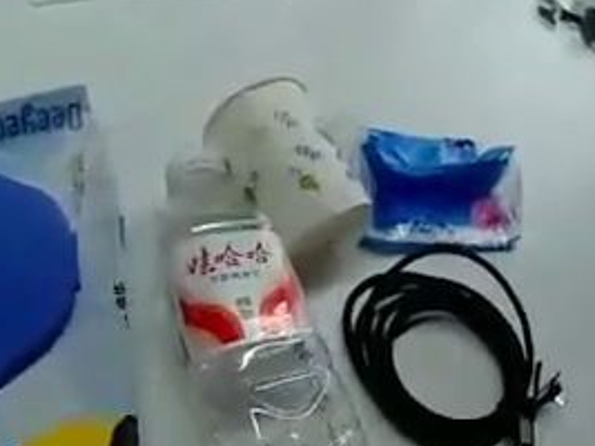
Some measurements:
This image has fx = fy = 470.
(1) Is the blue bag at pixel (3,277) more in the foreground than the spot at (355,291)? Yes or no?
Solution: Yes
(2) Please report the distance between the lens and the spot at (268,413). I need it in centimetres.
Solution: 17
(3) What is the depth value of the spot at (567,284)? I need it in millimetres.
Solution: 316
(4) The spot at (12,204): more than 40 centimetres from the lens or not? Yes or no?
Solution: No
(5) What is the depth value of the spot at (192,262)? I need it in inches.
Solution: 7
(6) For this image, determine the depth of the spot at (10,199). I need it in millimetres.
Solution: 211
